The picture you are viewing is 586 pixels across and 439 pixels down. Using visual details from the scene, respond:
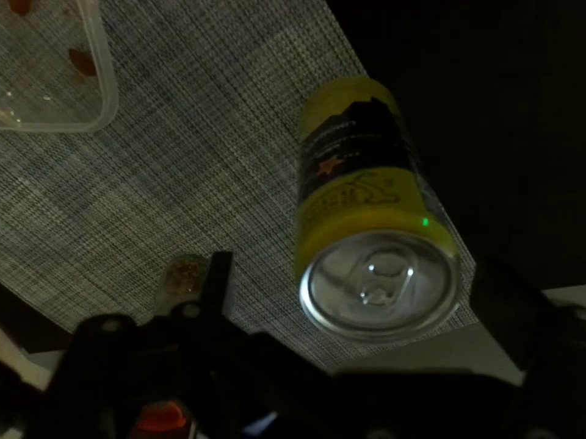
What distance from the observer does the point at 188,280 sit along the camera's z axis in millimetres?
342

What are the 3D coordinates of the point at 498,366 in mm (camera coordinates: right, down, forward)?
(169, 122, 382)

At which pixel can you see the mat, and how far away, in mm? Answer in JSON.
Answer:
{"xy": [215, 164], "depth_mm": 294}

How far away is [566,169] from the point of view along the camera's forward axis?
284mm

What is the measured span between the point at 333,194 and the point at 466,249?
7.16 inches

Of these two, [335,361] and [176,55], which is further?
[335,361]

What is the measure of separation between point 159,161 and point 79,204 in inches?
2.95

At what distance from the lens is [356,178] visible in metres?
0.178

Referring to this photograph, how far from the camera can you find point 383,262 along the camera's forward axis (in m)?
0.165

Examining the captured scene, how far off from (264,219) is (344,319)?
0.151 meters

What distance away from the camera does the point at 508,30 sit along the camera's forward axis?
0.782 feet

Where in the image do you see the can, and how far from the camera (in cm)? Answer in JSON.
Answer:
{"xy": [365, 201], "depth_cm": 16.7}

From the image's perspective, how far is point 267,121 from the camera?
0.900 ft

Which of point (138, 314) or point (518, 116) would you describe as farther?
point (138, 314)

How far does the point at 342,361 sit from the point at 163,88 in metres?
0.281

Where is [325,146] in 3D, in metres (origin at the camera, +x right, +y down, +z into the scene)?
(0.014, -0.034, 0.206)

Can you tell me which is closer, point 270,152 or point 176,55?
point 176,55

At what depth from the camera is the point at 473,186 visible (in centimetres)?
29.4

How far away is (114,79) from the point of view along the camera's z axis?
0.259 m

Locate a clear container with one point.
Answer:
(51, 125)
